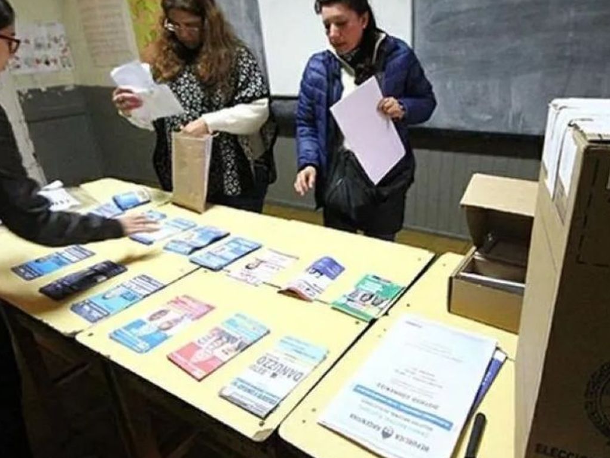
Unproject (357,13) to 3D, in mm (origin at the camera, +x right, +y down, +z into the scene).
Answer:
(157, -649, 1344)

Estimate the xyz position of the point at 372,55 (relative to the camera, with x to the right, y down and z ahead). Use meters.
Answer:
(0.22, -0.55, 1.43)

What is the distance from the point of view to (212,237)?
4.39 ft

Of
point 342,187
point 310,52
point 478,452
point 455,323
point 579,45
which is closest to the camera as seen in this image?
point 478,452

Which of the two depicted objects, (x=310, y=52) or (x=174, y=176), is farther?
(x=310, y=52)

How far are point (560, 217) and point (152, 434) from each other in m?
1.08

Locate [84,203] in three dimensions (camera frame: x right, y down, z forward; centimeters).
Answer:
(-83, -10, 168)

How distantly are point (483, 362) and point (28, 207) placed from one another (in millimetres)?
970

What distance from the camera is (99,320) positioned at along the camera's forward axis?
0.98 metres

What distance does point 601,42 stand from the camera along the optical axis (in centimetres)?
197

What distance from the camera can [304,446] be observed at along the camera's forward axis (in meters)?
0.68

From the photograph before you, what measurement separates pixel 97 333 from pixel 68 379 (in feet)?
2.80

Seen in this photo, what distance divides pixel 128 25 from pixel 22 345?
112 inches

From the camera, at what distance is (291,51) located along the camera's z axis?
2.82 metres

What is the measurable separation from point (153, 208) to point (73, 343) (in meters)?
0.68

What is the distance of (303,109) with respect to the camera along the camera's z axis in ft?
5.14

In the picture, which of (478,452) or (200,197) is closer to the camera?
(478,452)

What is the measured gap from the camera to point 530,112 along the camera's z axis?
2223 mm

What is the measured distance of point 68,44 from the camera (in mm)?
3854

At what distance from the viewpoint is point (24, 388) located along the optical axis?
1786 mm

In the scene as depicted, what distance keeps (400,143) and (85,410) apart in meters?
1.49

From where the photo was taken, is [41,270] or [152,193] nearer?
[41,270]

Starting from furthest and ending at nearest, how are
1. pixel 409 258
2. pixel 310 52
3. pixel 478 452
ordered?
pixel 310 52, pixel 409 258, pixel 478 452
